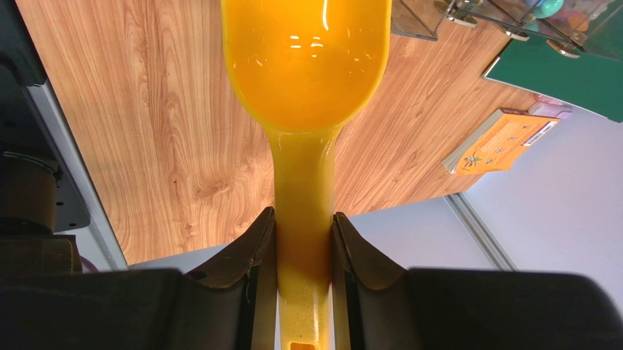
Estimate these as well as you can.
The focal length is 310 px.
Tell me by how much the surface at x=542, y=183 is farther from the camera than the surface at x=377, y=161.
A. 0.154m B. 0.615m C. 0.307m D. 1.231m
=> A
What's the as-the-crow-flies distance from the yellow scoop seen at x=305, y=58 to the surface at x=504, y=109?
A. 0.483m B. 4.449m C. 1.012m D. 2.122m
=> A
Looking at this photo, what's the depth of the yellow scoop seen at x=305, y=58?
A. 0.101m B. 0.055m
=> A
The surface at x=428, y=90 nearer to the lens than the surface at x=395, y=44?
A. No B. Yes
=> A
